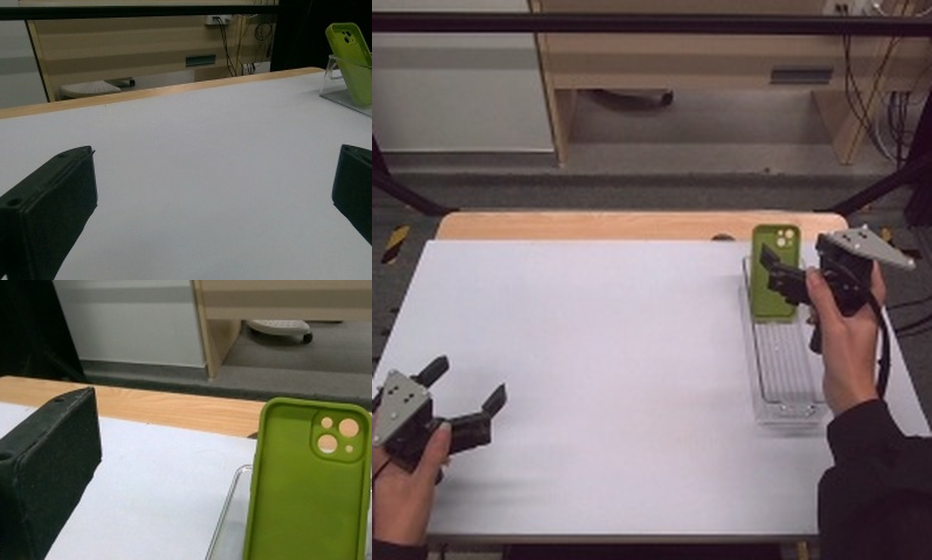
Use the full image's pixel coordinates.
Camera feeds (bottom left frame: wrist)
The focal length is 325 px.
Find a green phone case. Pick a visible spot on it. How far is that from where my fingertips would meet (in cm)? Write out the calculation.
Where the fingertips would meet: pixel (236, 399), depth: about 11.2 cm
Green phone case: pixel (308, 489), depth: about 22.2 cm
Forward = object depth - fingertip depth = 22.2 - 11.2 = 11.0 cm
Right of the fingertips: about 5.9 cm
Down from the fingertips: about 6.8 cm
Distance = sqrt(forward^2 + right^2 + down^2) = sqrt(11.0^2 + 5.9^2 + 6.8^2) = 14.2 cm
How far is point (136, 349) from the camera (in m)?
1.700
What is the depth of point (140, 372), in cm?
178.5
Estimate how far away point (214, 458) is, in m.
0.351
